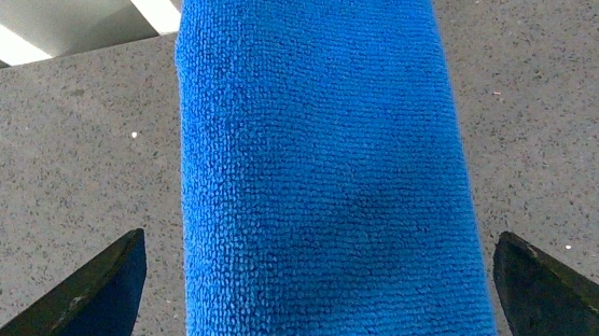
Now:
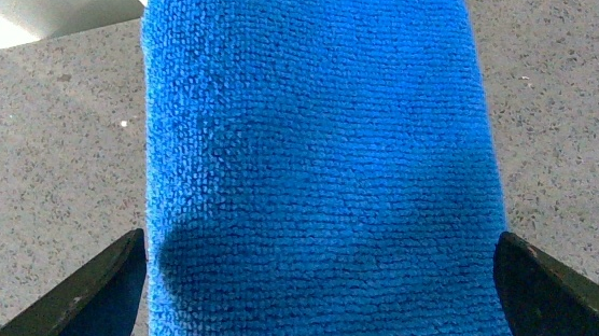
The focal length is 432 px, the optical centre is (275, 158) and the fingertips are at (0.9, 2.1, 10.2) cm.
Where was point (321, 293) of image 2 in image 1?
[325, 258]
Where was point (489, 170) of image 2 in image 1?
[458, 166]
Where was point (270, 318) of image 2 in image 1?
[287, 276]
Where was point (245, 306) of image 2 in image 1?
[266, 267]
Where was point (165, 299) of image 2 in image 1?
[201, 265]
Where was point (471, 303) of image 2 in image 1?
[444, 270]
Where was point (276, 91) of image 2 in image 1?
[287, 100]
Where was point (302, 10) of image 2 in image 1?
[306, 36]
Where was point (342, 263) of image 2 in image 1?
[341, 236]
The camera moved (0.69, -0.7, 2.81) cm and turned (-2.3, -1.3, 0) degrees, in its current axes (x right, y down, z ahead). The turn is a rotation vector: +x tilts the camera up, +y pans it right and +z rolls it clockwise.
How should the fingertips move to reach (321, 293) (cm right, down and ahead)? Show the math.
Match in image 1: (325, 258)
Lens distortion: small
With the camera's turn undone = (325, 258) rotated by (2.3, 1.3, 0) degrees = (334, 240)
Disparity in y = 240 − 293 = -53 px
Pixels from centre = 240 − 158 = 82 px
Depth = (focal length × move down − pixels from centre × move ahead) / disparity = (432 × (-0.7) − 82 × 2.81) / (-53) = (-302.4 − 230.42) / (-53) = -532.82 / (-53) = 10.1 cm
Right of the camera = (x − centre x) × depth / focal length = (321 − 275) × 10.1 / 432 = 1.1 cm
Down from the camera = (y − centre y) × depth / focal length = (293 − 158) × 10.1 / 432 = 3.2 cm
Offset = (right, down, depth) − fingertips = (1.1, 3.2, 10.1) − (0.9, 2.1, 10.2) = (0.2, 1.1, -0.1) cm
Between the fingers? yes
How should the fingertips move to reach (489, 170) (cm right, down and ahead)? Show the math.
Match in image 1: (458, 166)
Lens distortion: small
With the camera's turn undone = (458, 166) rotated by (2.3, 1.3, 0) degrees = (470, 149)
Disparity in y = 149 − 170 = -21 px
Pixels from centre = 149 − 158 = -9 px
Depth = (focal length × move down − pixels from centre × move ahead) / disparity = (432 × (-0.7) − (-9) × 2.81) / (-21) = (-302.4 − (-25.29)) / (-21) = -277.11 / (-21) = 13.2 cm
Right of the camera = (x − centre x) × depth / focal length = (489 − 275) × 13.2 / 432 = 6.5 cm
Down from the camera = (y − centre y) × depth / focal length = (170 − 158) × 13.2 / 432 = 0.4 cm
Offset = (right, down, depth) − fingertips = (6.5, 0.4, 13.2) − (0.9, 2.1, 10.2) = (5.6, -1.7, 3.0) cm
Between the fingers? no
